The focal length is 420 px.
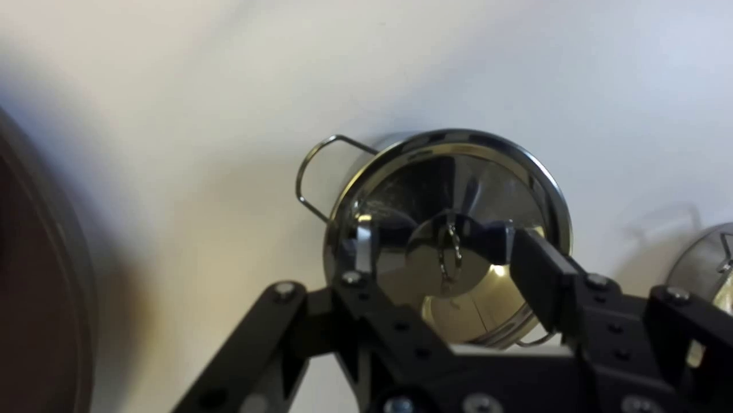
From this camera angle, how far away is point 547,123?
0.223 metres

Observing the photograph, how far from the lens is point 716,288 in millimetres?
214

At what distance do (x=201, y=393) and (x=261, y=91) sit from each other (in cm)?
16.2

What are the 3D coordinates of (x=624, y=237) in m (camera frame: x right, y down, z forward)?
(0.148, 0.017, 0.241)

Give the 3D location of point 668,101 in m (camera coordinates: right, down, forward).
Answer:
(0.161, -0.057, 0.224)

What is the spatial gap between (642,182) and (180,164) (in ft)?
0.824

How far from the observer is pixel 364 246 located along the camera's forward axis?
147 millimetres

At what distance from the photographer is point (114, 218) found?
0.734ft

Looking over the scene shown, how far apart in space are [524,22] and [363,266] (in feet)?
0.518

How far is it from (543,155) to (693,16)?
0.329ft

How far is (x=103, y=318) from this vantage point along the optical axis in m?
0.237

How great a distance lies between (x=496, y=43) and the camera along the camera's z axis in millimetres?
213

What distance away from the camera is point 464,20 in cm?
21.0

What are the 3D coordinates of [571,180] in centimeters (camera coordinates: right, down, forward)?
(11.2, -1.5, 23.1)

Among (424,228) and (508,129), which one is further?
(508,129)

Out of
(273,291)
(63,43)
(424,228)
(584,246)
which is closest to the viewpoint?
(273,291)

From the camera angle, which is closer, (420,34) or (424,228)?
(424,228)

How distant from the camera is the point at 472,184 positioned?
0.177m

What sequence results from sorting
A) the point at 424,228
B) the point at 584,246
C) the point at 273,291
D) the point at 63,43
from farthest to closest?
the point at 584,246, the point at 63,43, the point at 424,228, the point at 273,291

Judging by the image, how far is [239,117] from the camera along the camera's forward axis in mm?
215

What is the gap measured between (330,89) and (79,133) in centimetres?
12.9

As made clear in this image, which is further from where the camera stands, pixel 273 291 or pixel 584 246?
pixel 584 246

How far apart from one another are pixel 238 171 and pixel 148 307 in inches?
3.73
